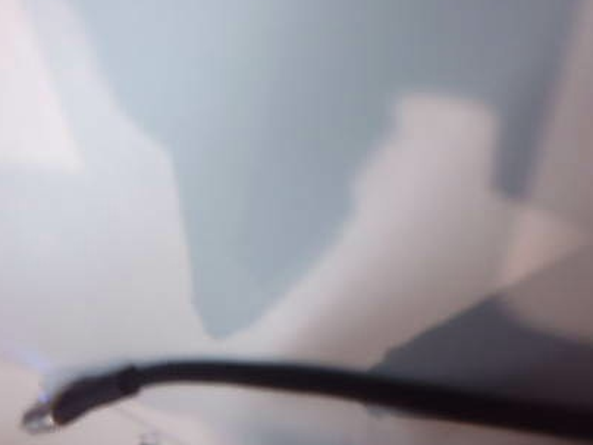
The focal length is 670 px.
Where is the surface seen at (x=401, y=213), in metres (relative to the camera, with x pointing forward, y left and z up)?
(0.073, -0.012, 0.001)

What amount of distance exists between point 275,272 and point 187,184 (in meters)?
0.02

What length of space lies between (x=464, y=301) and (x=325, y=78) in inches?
1.32

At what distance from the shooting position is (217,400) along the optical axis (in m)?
0.13

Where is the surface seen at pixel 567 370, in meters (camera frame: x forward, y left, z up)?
(0.082, -0.033, -0.018)

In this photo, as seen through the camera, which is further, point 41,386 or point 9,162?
point 41,386

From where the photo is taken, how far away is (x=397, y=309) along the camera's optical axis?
0.09 m

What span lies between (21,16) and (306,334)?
0.188 feet

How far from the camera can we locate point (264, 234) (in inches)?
3.38

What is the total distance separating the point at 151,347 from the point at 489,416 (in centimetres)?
6.2

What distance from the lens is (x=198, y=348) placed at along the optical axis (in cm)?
11.9

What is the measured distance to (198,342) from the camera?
0.384 ft

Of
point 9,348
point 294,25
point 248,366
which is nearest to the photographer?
point 294,25

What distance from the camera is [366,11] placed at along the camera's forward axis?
56mm

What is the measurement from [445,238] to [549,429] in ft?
0.12

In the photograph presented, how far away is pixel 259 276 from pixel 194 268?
0.01 meters

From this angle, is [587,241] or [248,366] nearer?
[587,241]

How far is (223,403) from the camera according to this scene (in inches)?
5.19

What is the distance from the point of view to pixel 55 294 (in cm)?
12.6

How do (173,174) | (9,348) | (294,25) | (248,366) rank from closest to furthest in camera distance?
(294,25), (173,174), (248,366), (9,348)

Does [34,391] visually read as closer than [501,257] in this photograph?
No

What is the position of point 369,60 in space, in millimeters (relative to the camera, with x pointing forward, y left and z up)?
(60, -7, 15)

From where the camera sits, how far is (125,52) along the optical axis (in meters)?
0.07
